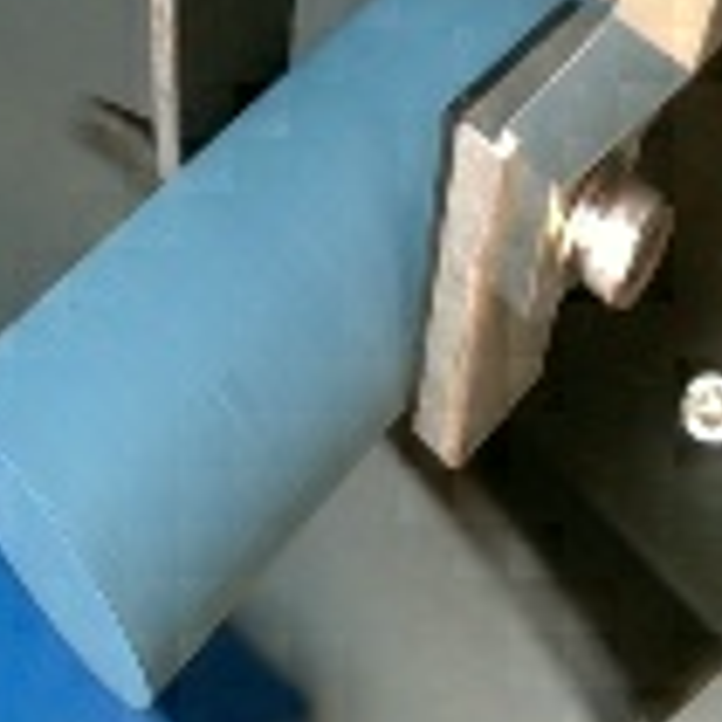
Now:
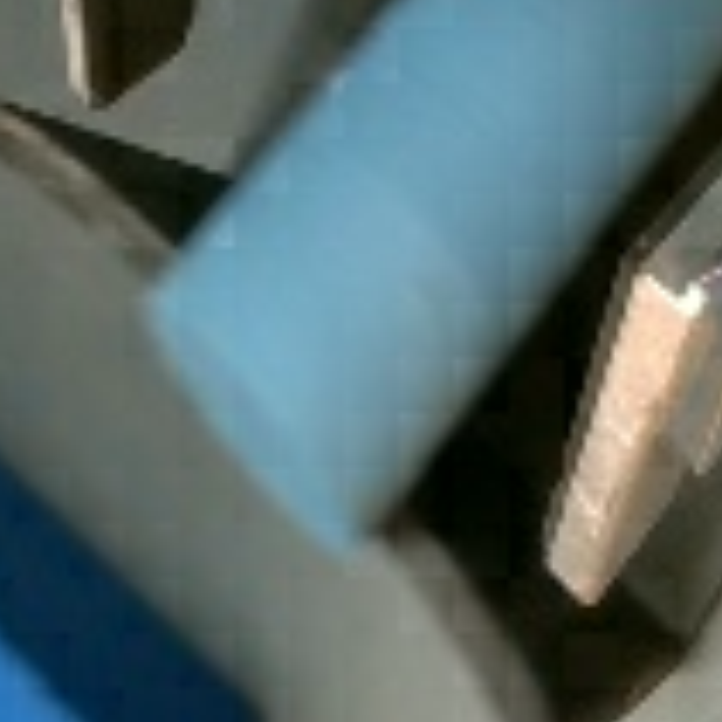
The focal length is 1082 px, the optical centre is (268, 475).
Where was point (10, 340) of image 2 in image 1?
hidden
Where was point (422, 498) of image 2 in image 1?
[499, 500]
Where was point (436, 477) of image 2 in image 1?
[507, 476]
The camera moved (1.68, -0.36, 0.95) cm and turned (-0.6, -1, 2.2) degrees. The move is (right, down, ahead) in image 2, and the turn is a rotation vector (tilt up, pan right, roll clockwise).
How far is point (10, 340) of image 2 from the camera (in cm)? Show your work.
Match in image 1: hidden, so can't triangulate
Depth ≈ 28.2 cm
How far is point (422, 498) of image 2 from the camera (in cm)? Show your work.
Match in image 1: (499, 500)
Lens distortion: small
With the camera's turn undone = (499, 500) rotated by (0.6, 1, -2.2) degrees = (519, 479)
Shift in x = 519 − 422 = 97 px
Pixels from centre = 519 − 268 = 251 px
Depth = (focal length × move right − pixels from centre × move ahead) / shift = (1082 × 1.68 − 251 × 0.95) / 97 = (1817.76 − 238.45) / 97 = 1579.31 / 97 = 16.3 cm
